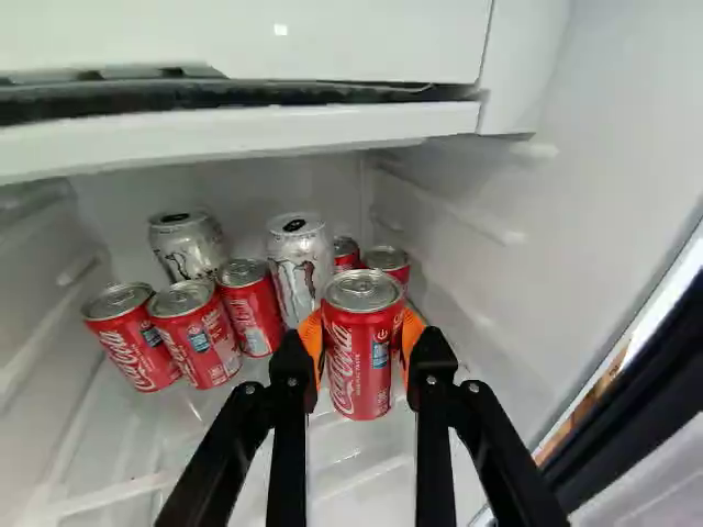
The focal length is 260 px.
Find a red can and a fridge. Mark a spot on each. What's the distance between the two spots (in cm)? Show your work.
Red can: at (187, 312), depth ~ 22.9 cm
Fridge: at (540, 231), depth ~ 17.7 cm
Difference in the image plane ~ 28.1 cm
Depth difference = 22.9 - 17.7 = 5.2 cm
Total distance = sqrt(difference in the image plane**2 + depth difference**2) = sqrt(28.1**2 + 5.2**2) = 28.6 cm
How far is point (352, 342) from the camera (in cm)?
16.8
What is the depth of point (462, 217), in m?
0.244
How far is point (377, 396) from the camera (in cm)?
19.2
